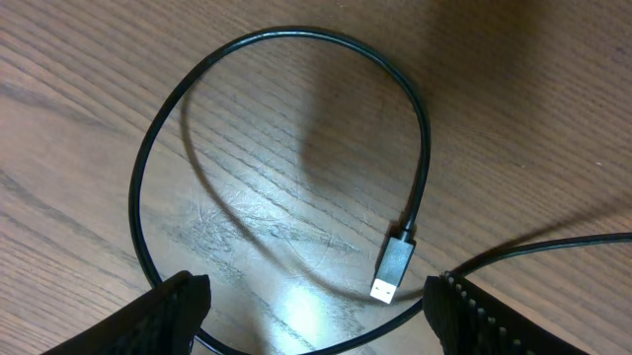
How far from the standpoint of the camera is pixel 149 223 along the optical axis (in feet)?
0.60

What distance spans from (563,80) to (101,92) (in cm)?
23.4

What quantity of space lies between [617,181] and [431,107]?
10.2 centimetres

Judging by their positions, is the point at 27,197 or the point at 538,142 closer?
the point at 538,142

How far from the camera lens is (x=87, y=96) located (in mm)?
171

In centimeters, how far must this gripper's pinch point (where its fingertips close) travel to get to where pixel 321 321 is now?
10.8

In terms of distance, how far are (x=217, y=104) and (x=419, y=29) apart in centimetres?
10.7

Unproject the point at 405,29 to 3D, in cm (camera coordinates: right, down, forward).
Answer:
(4.2, -7.1, 15.3)

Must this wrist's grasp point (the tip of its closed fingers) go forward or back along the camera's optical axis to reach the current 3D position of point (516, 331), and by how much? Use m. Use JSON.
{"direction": "back", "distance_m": 0.033}

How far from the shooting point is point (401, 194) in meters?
0.17

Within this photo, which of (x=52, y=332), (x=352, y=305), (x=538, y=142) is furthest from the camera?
(x=52, y=332)

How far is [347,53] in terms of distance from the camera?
0.515 feet

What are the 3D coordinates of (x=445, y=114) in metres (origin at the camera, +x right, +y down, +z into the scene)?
(0.064, -0.032, 0.160)

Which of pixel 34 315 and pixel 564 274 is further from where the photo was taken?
pixel 34 315

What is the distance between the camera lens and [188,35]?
0.526ft

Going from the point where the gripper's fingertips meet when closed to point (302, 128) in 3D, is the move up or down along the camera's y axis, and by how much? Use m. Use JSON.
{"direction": "up", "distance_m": 0.059}

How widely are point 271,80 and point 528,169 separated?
0.14 metres

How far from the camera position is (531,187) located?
16.4 cm

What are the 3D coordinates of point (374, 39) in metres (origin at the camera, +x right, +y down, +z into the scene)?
(0.027, -0.067, 0.155)

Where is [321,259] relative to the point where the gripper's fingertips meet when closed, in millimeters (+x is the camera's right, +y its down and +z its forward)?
(3, 13, 86)

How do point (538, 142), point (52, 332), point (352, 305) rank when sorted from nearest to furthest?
point (538, 142)
point (352, 305)
point (52, 332)

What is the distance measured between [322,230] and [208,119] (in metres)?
0.09

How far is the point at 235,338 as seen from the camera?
0.647 ft

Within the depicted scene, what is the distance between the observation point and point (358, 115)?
16.3cm

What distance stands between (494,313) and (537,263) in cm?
13.2

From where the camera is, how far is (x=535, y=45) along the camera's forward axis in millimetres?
150
